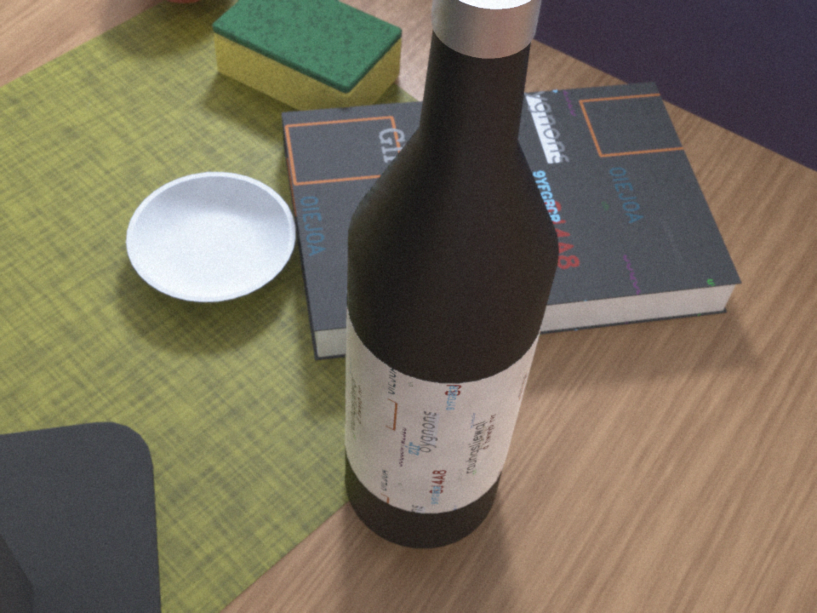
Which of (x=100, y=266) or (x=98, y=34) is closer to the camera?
(x=100, y=266)

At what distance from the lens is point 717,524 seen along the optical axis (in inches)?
21.00

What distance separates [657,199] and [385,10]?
248 mm

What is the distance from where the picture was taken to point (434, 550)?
1.698ft

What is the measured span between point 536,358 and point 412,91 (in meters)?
0.214

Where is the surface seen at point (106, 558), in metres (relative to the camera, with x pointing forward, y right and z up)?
(0.495, -0.138, -0.115)

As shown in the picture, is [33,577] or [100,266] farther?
[100,266]

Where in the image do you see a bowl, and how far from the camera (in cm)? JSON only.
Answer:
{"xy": [210, 237], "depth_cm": 61.6}

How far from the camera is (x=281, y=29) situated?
67.0 cm

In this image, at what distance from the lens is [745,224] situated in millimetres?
649

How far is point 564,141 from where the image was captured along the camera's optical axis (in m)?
0.641

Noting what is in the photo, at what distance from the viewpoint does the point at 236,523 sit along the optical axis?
0.520 metres

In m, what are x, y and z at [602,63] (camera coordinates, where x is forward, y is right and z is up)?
(0.912, 0.164, 0.204)

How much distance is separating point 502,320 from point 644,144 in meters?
0.312

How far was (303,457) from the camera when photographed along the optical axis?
542 millimetres

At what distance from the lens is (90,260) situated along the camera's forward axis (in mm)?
606

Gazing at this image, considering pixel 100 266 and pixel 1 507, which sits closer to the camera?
pixel 1 507

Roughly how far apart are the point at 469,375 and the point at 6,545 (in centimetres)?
20.8
